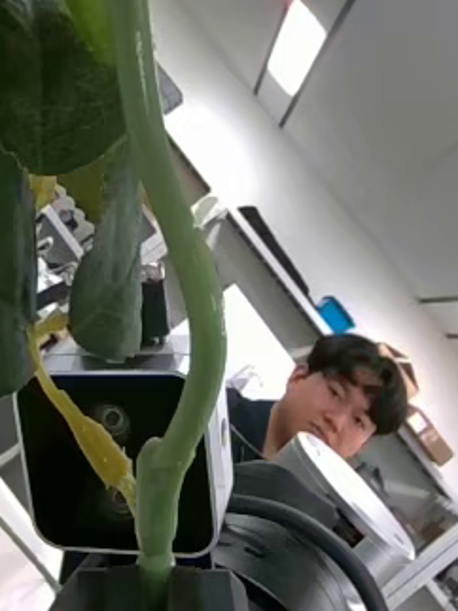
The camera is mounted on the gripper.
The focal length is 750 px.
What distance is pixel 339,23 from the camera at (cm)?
425 centimeters
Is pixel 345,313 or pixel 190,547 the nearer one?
pixel 190,547
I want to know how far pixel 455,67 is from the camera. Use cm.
364 centimeters
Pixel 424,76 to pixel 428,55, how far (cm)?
18 centimeters
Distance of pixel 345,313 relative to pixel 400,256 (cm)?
64 centimeters
